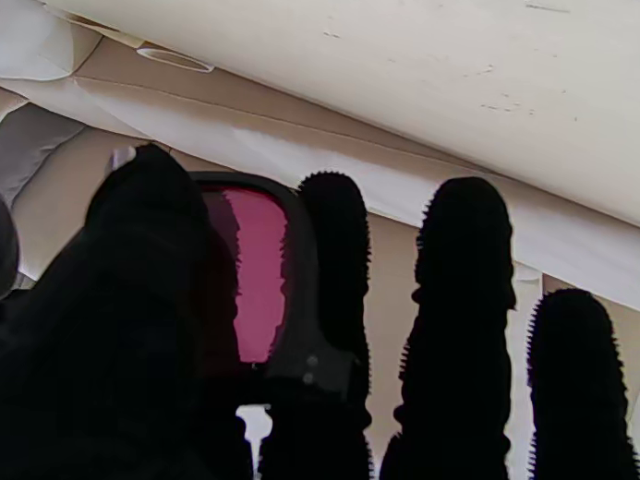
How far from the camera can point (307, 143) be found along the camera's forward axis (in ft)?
1.72

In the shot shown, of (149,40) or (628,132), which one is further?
(149,40)

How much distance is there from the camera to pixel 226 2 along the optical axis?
405 mm

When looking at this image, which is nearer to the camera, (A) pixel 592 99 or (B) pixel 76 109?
(A) pixel 592 99

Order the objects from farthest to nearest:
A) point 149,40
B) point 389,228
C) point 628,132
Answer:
point 149,40, point 389,228, point 628,132

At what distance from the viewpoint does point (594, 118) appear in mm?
294

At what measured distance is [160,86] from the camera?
61.6 cm

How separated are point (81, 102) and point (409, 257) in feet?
1.57

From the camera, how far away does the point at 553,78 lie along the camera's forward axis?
0.28m

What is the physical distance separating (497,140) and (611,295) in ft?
0.54

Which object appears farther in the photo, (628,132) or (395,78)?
(395,78)

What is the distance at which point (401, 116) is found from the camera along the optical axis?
0.46 meters

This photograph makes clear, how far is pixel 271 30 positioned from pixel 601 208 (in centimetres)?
31.8

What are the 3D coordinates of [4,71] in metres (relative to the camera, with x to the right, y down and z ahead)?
(-0.455, -0.243, 0.735)

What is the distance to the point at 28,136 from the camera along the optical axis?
26.66 inches

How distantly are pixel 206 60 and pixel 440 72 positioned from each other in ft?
1.13

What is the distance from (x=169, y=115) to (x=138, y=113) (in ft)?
0.14

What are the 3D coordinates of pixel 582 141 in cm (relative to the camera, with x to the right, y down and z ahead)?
(17.5, -6.5, 33.2)

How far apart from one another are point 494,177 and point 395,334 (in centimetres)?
17.6

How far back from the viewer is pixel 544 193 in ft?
1.50

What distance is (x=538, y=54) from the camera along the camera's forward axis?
10.19 inches

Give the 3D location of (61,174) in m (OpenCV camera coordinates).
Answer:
(-0.318, -0.081, 0.626)

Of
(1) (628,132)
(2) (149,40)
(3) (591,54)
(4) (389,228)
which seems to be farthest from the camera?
(2) (149,40)
